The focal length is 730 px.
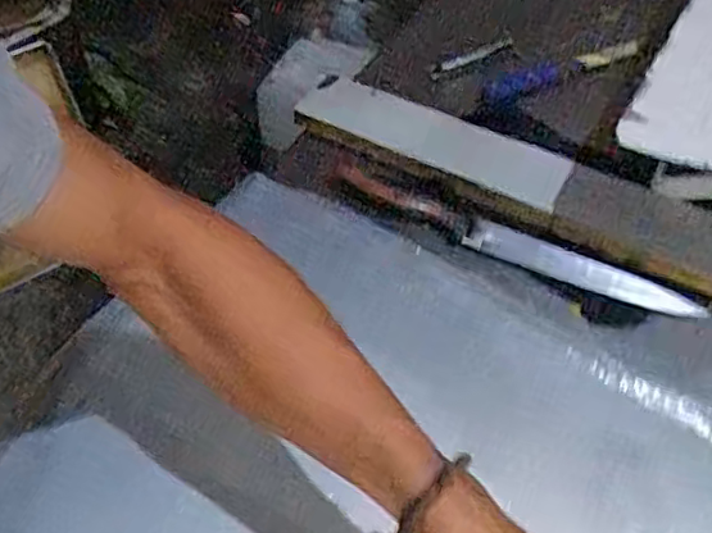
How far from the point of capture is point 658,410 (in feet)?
1.772

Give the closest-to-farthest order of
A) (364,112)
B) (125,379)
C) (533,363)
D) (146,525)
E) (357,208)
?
(146,525), (125,379), (533,363), (357,208), (364,112)

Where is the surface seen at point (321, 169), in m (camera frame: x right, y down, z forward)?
(-0.032, -0.088, 0.668)

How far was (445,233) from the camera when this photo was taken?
0.626 meters

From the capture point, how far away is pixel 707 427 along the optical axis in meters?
0.532

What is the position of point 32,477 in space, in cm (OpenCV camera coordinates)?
(-21.2, 13.9, 47.5)

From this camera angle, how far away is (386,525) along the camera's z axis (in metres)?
0.477

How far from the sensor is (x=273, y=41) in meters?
0.688

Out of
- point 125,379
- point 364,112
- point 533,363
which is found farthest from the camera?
point 364,112

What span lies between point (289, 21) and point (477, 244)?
0.919ft

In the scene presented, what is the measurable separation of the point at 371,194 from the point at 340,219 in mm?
36

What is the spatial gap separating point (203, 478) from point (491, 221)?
312 millimetres

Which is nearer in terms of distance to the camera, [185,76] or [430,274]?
[430,274]

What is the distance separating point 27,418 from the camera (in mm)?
492

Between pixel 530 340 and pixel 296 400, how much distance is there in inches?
10.96

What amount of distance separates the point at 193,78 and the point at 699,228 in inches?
18.24

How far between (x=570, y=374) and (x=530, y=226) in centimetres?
13.2

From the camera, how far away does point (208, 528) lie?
1.533 feet

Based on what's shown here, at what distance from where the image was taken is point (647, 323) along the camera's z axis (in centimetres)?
58.4

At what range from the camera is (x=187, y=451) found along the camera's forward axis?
0.506 meters

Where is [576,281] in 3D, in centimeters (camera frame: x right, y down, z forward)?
(17.9, 1.2, 60.4)

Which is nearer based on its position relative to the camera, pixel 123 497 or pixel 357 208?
pixel 123 497

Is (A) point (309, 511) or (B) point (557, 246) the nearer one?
(A) point (309, 511)
